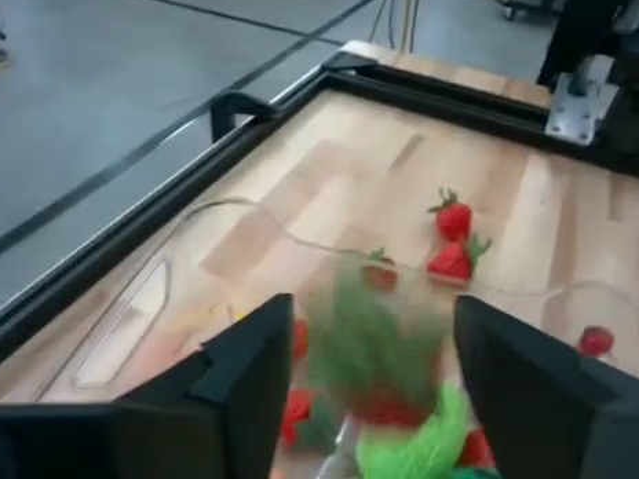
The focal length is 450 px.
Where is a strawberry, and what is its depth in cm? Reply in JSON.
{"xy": [451, 212], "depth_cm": 38.9}
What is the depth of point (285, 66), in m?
2.663
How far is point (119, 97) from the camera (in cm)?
228.2
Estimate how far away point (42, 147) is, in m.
1.921
